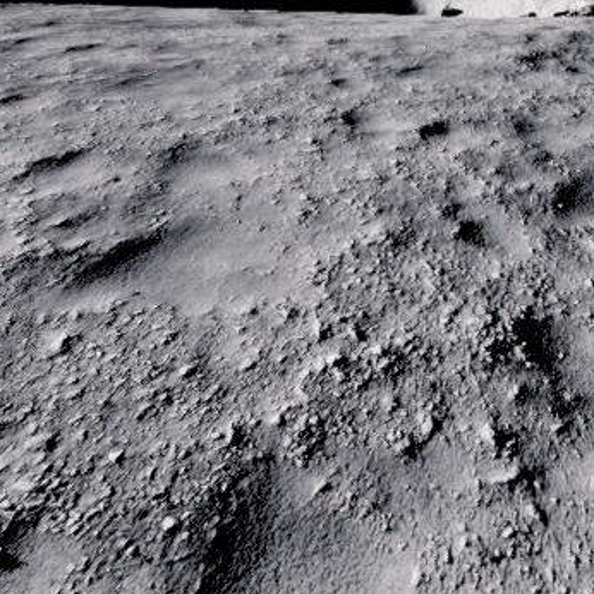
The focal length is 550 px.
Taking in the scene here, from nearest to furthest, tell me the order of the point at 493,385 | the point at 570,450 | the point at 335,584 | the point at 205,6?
the point at 335,584, the point at 570,450, the point at 493,385, the point at 205,6

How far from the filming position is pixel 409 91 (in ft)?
24.3

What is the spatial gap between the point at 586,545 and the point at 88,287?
3.50 metres

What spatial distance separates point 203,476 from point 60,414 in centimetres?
93

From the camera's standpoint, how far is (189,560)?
2654 mm

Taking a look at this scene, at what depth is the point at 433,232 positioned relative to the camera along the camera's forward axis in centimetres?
461

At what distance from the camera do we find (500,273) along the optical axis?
4135 millimetres

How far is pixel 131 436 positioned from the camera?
3.18m

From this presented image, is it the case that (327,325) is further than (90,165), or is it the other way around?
(90,165)

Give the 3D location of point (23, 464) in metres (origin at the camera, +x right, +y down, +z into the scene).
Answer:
(-1.34, 0.82, 3.09)

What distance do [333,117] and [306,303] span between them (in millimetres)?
3553

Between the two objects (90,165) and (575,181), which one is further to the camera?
(90,165)

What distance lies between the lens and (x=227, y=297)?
159 inches

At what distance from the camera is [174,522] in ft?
9.16

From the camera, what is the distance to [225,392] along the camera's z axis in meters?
3.38

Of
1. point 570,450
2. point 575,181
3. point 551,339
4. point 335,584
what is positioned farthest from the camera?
point 575,181

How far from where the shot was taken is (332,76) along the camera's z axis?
312 inches

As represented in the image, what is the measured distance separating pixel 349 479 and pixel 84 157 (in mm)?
4459

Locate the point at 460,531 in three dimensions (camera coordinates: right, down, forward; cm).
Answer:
(79, 111, 264)

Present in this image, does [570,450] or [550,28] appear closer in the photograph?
[570,450]

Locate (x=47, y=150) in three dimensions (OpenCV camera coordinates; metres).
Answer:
(-2.50, -1.53, 5.95)

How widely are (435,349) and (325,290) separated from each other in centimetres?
94

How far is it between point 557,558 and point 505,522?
0.27 meters
